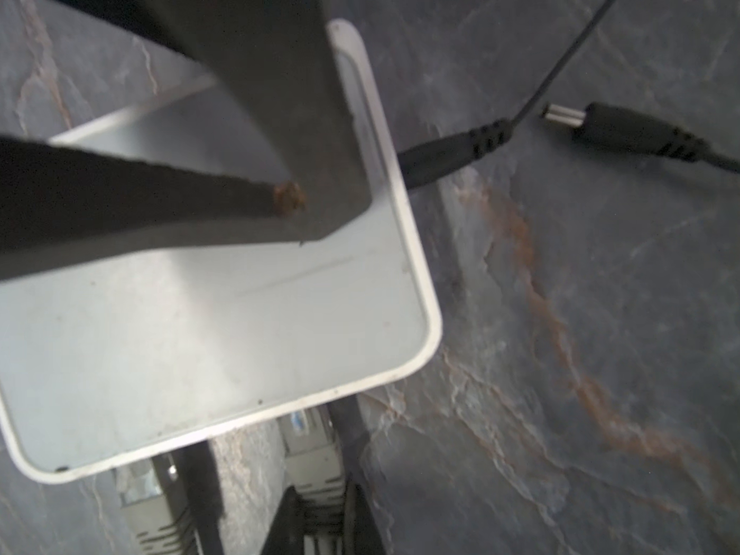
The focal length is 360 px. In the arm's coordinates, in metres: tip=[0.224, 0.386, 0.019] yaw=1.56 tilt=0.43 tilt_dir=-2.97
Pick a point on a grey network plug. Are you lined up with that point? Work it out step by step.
Grey network plug: pixel (310, 456)
Going straight down, the gripper lands at: (316, 507)
Offset right in the picture: about -0.001 m
Offset up in the picture: about 0.017 m
Picture right, in the arm's axes = (cos(yaw), sin(yaw)) = (cos(1.56), sin(1.56)) = (0.011, 1.000)
Picture up, in the arm's axes = (-sin(yaw), cos(yaw)) = (-1.000, 0.011)
Move = offset right * picture right + offset up * picture up = -0.001 * (0.011, 1.000) + 0.017 * (-1.000, 0.011) = (-0.017, -0.001) m
Goal = tip + move = (0.224, 0.386) + (-0.017, -0.001) = (0.207, 0.385) m
Length of the move = sqrt((-0.017)^2 + (-0.001)^2) = 0.017 m
Lined up (within 0.02 m)? 0.017 < 0.02, so yes
